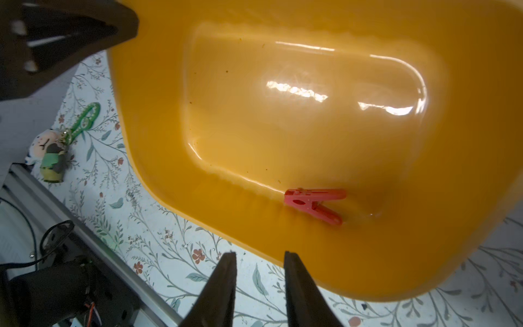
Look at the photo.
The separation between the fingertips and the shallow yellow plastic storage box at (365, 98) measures 13 centimeters.
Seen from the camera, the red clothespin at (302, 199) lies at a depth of 17 centimeters.
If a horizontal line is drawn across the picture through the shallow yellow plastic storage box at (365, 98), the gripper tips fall below it.
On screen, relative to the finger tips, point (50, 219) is higher.
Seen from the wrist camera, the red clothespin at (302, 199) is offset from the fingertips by 4 centimeters right.
